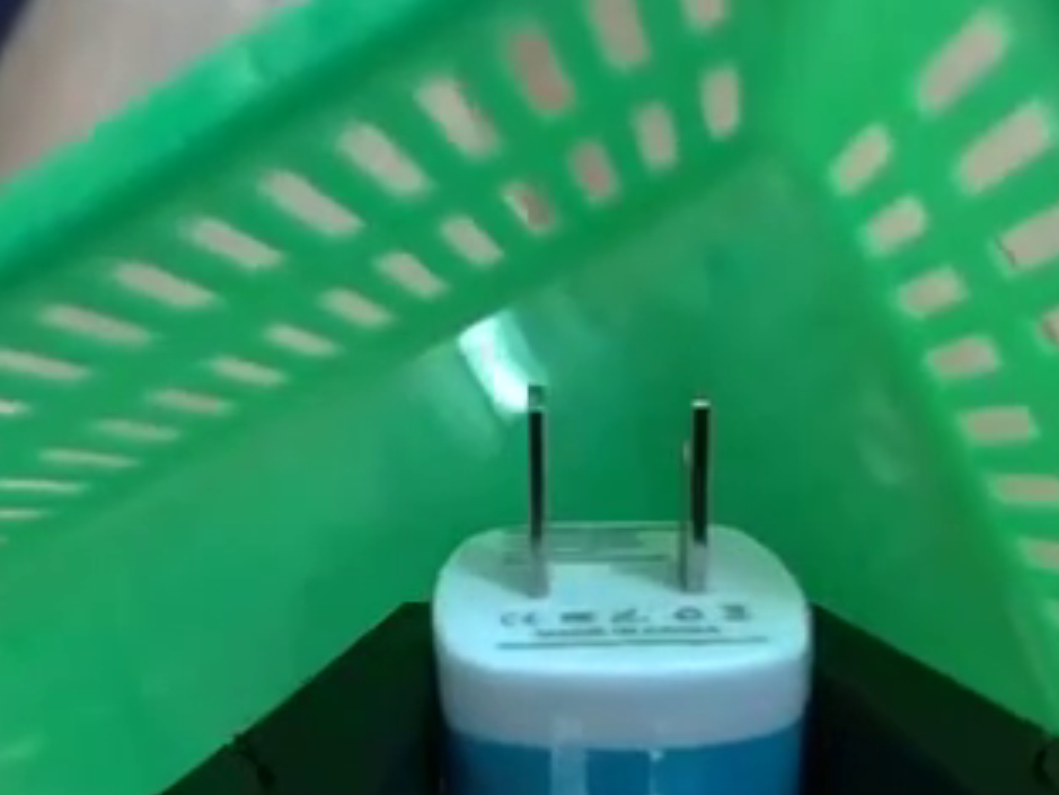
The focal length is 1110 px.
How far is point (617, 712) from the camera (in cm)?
8.1
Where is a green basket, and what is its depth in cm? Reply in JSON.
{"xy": [773, 140], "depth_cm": 13.1}
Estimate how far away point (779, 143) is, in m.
0.131
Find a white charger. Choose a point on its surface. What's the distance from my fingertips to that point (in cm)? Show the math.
Where the fingertips would meet: at (628, 661), depth ≈ 10.9 cm
White charger: at (620, 627), depth ≈ 8.6 cm
Forward = object depth − fingertip depth = 8.6 − 10.9 = -2.3 cm
Right of the fingertips ≈ -0.3 cm
Down from the fingertips ≈ -0.7 cm
Straight-line distance = √(forward² + right² + down²) = √((-2.3)² + (-0.3)² + (-0.7)²) = 2.4 cm
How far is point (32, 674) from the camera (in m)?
0.155
